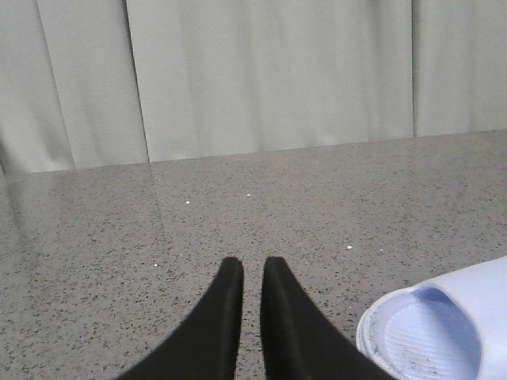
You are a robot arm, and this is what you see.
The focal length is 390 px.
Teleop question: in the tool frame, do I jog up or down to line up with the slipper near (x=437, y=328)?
down

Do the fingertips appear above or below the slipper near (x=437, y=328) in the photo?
above

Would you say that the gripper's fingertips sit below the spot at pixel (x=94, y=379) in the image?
no

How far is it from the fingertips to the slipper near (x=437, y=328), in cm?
14.5

